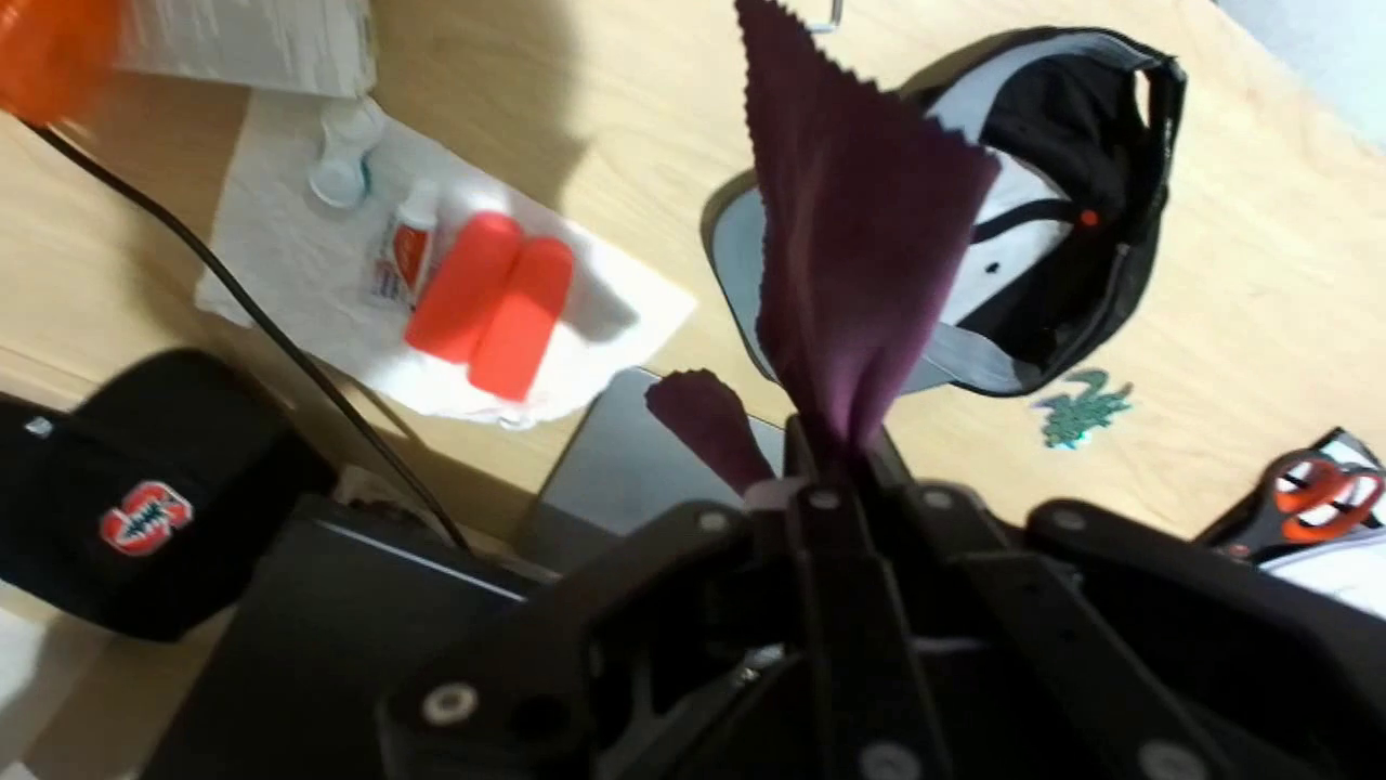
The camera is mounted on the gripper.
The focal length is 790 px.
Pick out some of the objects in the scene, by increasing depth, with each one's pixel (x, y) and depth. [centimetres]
1. orange plastic object: [55, 54], 36.4 cm
2. black baseball cap: [1082, 125], 43.4 cm
3. small toothpaste tube: [409, 235], 45.8 cm
4. white paper towel: [306, 262], 48.6 cm
5. orange plastic object: [455, 309], 49.0 cm
6. orange plastic object: [506, 363], 51.3 cm
7. black baseball cap: [145, 509], 52.1 cm
8. green dragon figure: [1069, 421], 57.6 cm
9. orange-handled scissors: [1307, 496], 60.7 cm

